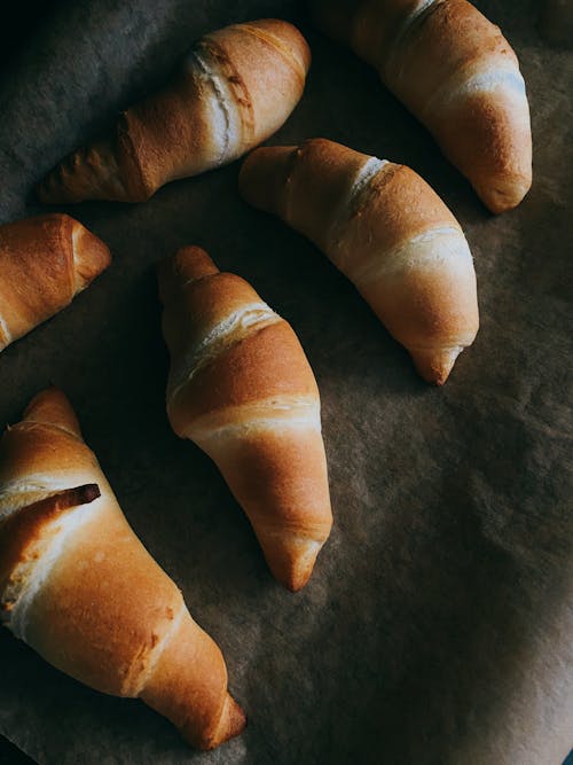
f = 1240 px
In this image, the depth of the baked croissant at 249,408 is roughly 46 centimetres.
Side to side, the width of the baked croissant at 249,408 is about 5 centimetres.
Physically, the baked croissant at 249,408 is about 13 centimetres in length.
